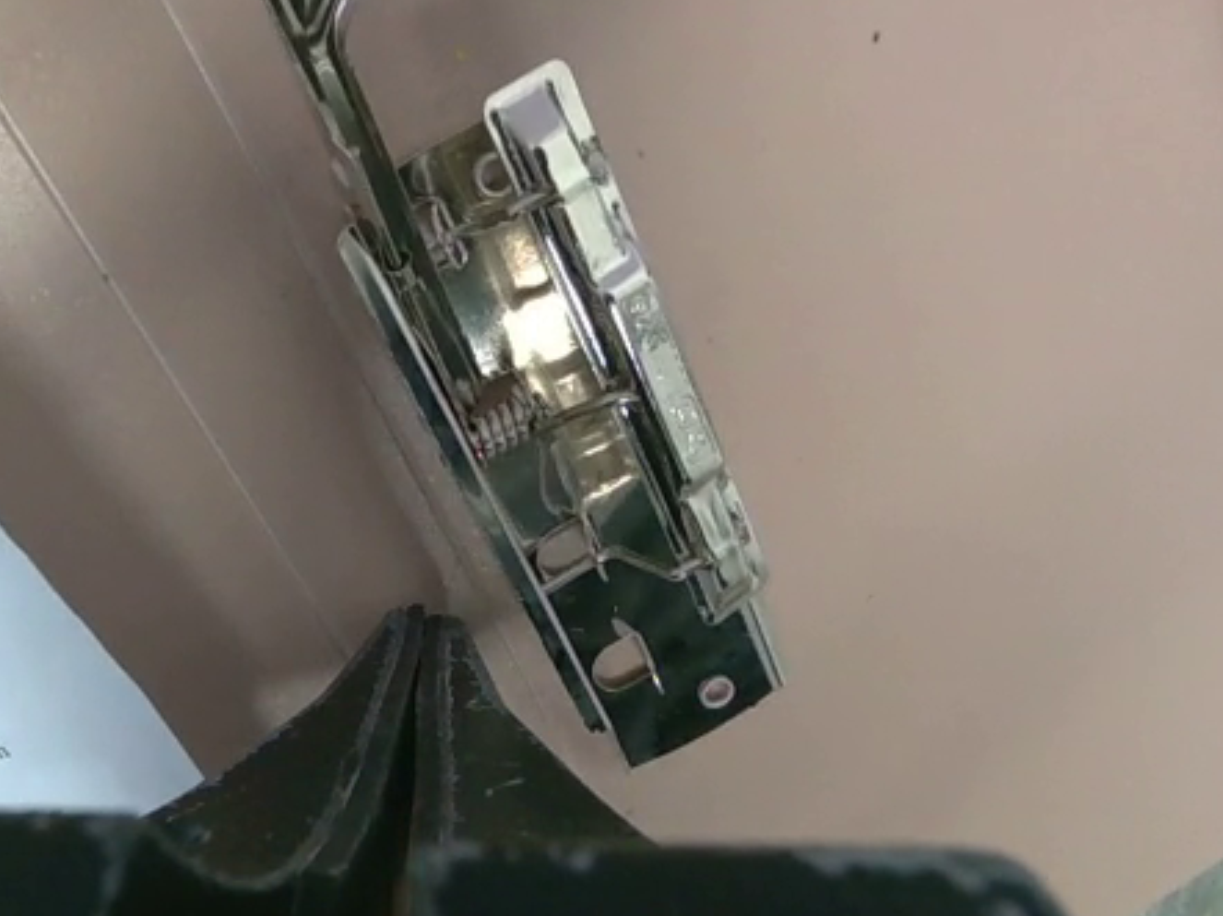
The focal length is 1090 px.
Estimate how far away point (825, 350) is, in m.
0.153
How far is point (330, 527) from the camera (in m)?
0.143
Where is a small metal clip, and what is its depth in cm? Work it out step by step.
Pixel: (491, 255)
Endpoints: (385, 337), (636, 235)
Span in pixels = √((636 - 385)² + (337 - 235)²) = 271 px
Physical span ≈ 3.3 cm
Depth = focal length × physical span / span in pixels = 1090 × 3.3 / 271 = 13.3 cm
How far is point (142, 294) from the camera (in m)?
0.125
